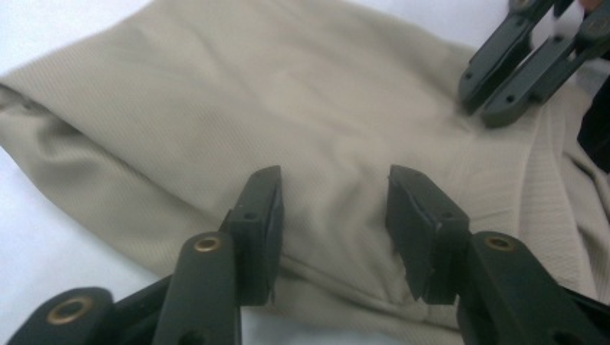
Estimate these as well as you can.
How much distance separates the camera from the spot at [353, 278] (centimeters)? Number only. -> 9.1
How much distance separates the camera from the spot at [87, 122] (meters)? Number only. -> 0.105
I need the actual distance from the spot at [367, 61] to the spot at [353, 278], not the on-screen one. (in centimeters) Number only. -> 11.2
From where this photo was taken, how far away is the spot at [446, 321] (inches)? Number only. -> 3.5
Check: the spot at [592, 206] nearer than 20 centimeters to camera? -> Yes.
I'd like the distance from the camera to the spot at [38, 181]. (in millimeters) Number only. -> 100
